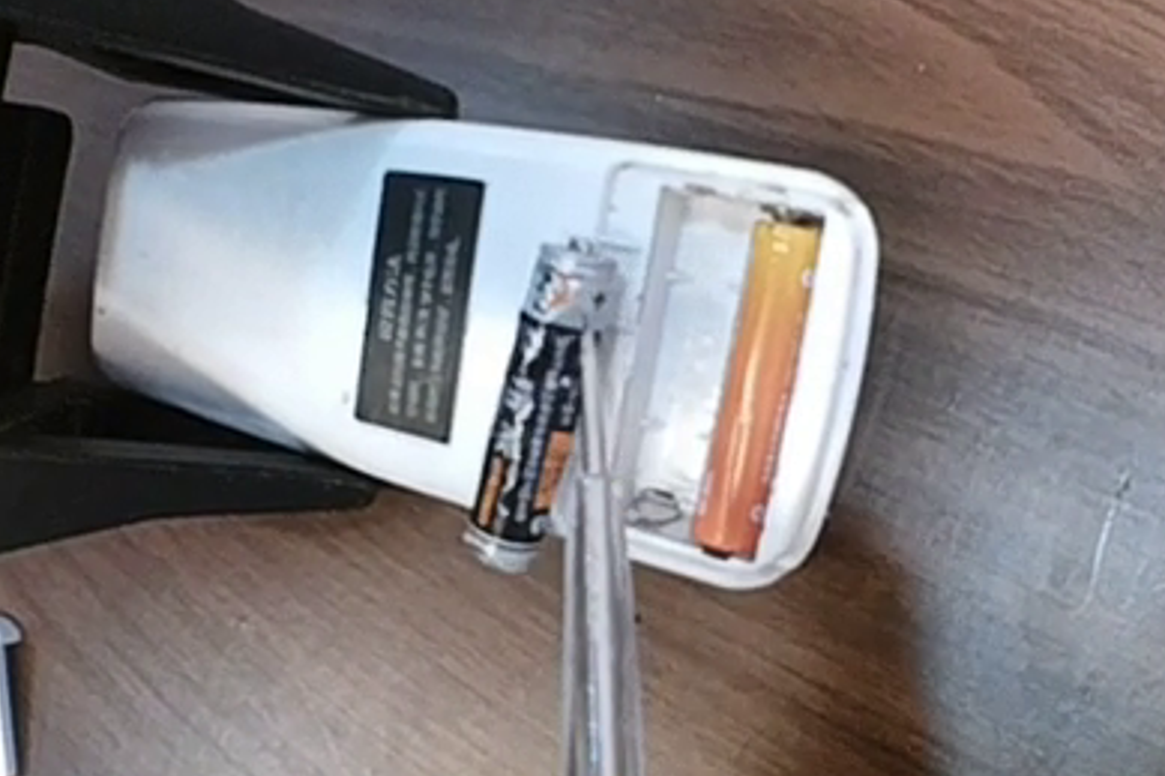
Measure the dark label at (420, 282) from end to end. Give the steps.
True size ≈ 3.6 cm
Edge pixels: (402, 429), (434, 176)
Size in pixels = sqrt((434 - 402)^2 + (429 - 176)^2) = 255 px
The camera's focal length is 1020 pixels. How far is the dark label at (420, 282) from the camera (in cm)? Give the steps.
Distance = focal length * true size / size in pixels = 1020 * 3.6 / 255 = 14.4 cm
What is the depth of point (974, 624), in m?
0.131
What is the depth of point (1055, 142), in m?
0.137
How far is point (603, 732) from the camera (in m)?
0.091
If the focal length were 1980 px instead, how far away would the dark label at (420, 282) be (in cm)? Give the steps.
Distance = focal length * true size / size in pixels = 1980 * 3.6 / 255 = 28.0 cm
